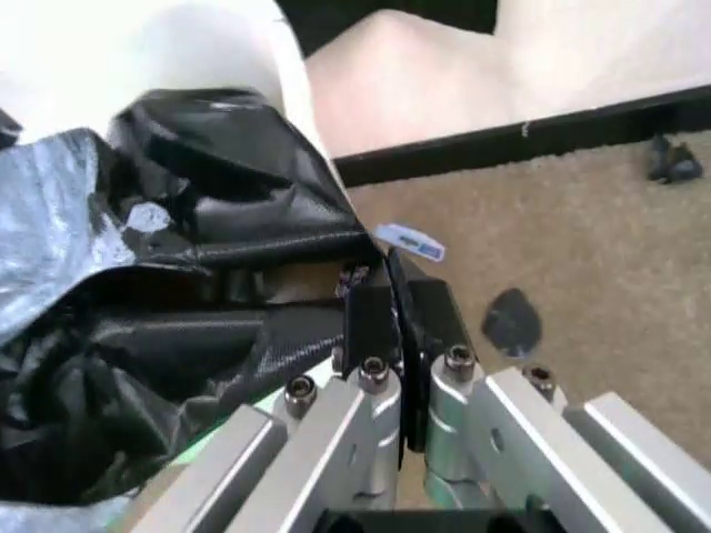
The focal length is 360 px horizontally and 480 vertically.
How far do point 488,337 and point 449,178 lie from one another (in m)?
0.189

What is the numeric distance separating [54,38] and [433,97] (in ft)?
1.602

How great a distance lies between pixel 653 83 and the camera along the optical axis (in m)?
0.394

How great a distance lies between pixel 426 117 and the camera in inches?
18.71

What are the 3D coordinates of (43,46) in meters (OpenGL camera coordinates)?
(-0.404, 0.220, -0.472)

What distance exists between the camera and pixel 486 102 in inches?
17.51

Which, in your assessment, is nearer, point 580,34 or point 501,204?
point 580,34

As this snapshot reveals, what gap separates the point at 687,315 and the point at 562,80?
22.4 centimetres

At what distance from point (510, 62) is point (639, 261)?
21.7cm

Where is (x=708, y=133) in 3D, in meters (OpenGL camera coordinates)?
(0.416, 0.118, -0.415)

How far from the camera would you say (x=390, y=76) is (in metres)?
0.441

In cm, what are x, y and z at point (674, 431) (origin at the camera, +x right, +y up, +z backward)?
(29.9, -11.3, -32.9)

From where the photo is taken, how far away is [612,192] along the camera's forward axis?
0.430 m

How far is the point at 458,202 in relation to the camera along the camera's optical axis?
51.1 centimetres

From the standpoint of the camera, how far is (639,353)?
14.20 inches

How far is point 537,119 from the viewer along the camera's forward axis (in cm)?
44.8

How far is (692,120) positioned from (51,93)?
853mm

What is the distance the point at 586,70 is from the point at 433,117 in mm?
171

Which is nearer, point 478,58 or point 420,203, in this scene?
point 478,58

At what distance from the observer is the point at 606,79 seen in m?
0.397
